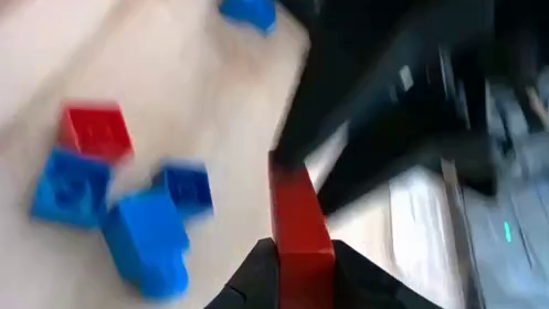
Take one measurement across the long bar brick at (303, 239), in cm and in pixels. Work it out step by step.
Physical span ≈ 1.4 cm
Endpoints: (275, 242), (330, 238)
Span in the image = √((330 - 275)² + (242 - 238)²) = 55 px
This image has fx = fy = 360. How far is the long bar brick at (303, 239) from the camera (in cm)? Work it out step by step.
Distance from the camera = focal length · physical span / span in the image = 360 · 1.4 / 55 = 9.2 cm
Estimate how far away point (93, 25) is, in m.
0.255
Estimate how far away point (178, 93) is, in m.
0.283
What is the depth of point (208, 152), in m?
0.280
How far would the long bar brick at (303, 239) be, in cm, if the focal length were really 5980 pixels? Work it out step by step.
Distance from the camera = focal length · physical span / span in the image = 5980 · 1.4 / 55 = 152.2 cm
